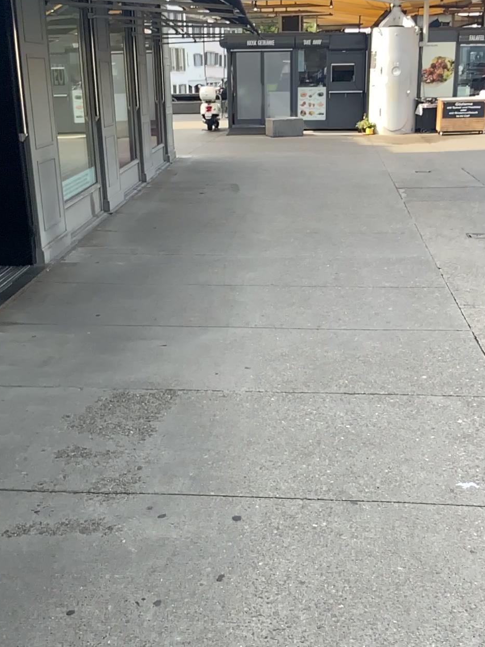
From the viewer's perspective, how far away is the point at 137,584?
263cm

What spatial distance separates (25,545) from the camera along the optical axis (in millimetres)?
2876

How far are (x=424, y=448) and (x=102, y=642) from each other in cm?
177

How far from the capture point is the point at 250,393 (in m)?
4.23

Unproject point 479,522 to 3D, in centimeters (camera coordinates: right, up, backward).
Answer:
(86, -73, -298)

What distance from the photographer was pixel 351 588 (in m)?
2.61

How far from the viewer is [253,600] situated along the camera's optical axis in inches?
100

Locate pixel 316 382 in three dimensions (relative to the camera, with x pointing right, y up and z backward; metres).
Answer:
(0.39, -0.31, -4.34)

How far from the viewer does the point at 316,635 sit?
7.81 ft

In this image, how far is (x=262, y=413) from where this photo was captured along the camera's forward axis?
3997 millimetres

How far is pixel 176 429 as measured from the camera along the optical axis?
3843 mm

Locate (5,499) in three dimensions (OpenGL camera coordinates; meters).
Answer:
(-0.92, -0.68, -3.22)

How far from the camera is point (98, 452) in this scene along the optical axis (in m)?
3.62
